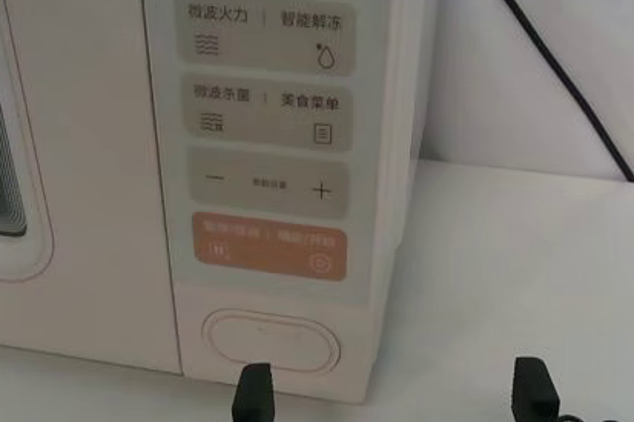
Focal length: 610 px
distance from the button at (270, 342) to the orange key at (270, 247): 5 cm.
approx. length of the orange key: 6 cm.
